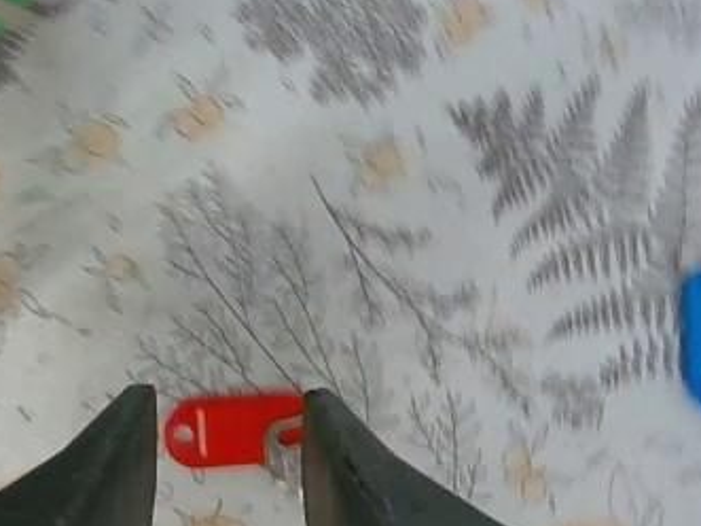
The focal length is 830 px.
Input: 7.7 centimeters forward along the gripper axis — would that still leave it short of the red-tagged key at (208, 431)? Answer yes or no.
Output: no
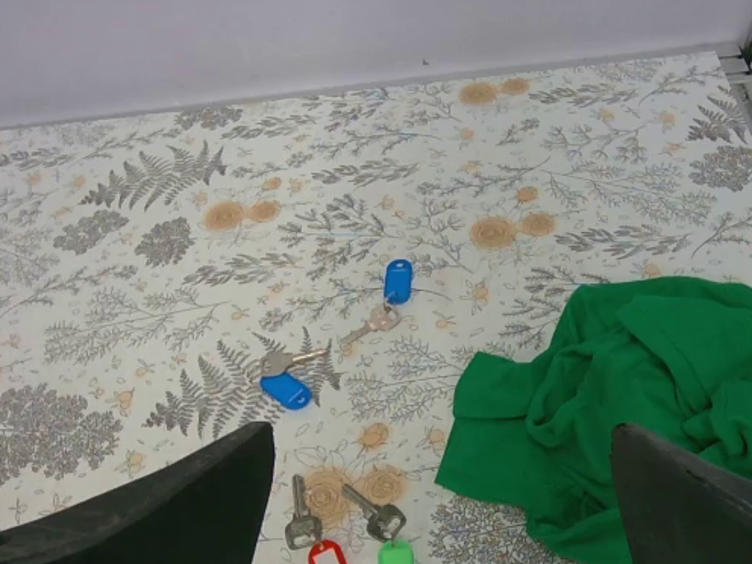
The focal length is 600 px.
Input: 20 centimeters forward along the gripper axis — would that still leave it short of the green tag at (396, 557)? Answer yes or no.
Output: no
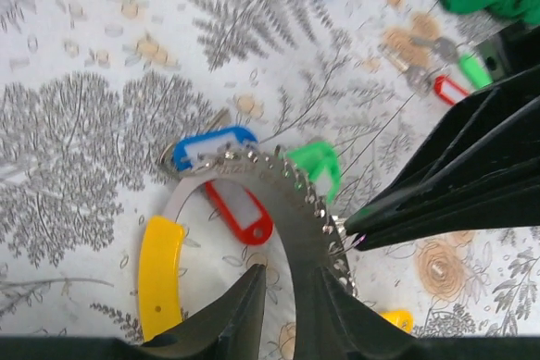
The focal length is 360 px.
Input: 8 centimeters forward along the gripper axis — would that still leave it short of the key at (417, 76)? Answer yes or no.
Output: yes
